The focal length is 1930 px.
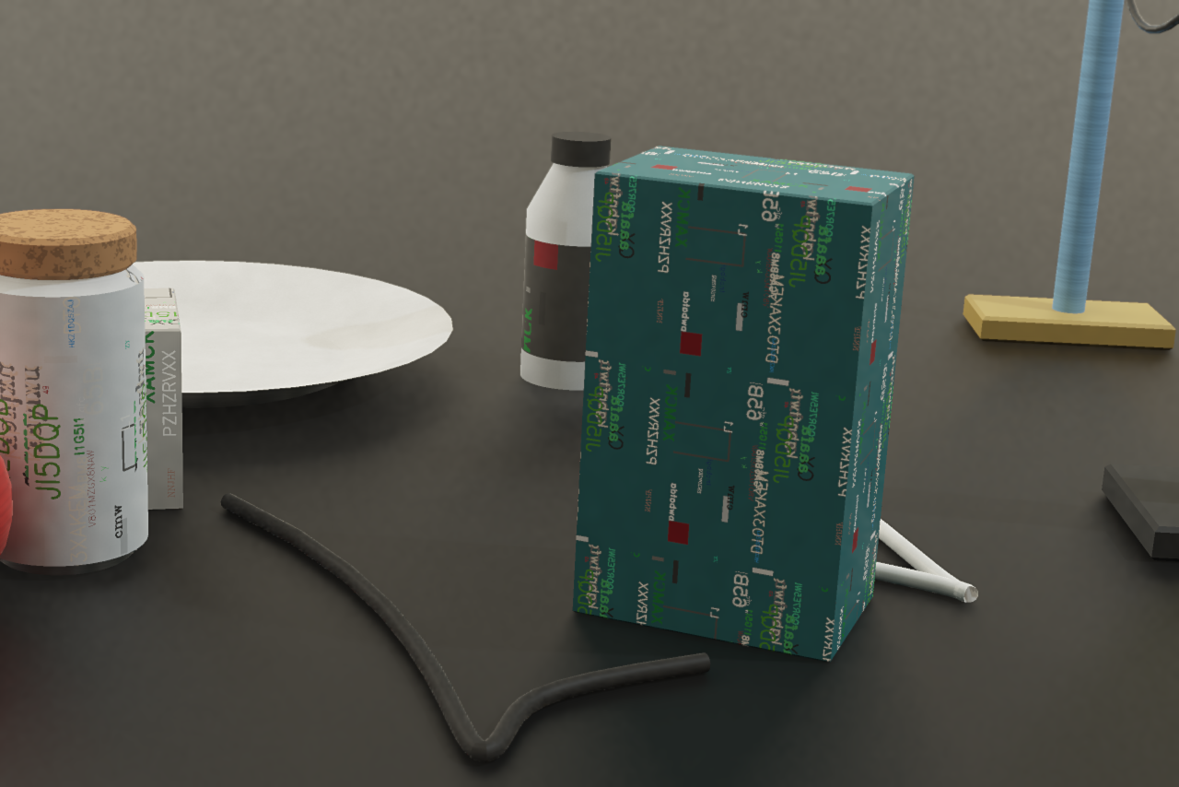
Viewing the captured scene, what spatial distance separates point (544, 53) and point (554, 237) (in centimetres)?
145.6

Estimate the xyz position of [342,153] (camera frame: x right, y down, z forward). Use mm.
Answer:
(-208, -202, 1622)

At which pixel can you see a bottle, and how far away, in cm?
(560, 263), 96.5 cm

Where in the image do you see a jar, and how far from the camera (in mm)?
(72, 390), 692 mm

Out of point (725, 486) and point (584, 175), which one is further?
point (584, 175)

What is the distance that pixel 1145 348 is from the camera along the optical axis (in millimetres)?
1121

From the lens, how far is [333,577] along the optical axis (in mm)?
729

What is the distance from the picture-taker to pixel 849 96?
213.6cm

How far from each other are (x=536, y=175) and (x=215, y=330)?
56.5 cm

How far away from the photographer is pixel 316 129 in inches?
68.32

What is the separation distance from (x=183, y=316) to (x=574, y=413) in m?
0.255

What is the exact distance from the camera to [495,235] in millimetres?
1336

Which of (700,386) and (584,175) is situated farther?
(584,175)

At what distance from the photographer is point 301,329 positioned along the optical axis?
105.5cm

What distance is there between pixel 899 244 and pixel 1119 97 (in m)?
1.672

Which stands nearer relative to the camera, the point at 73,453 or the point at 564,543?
the point at 73,453

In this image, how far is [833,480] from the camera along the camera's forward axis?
25.89 inches

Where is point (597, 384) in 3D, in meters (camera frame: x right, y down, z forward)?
(0.003, -0.003, 0.680)

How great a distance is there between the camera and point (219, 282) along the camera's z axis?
1098mm
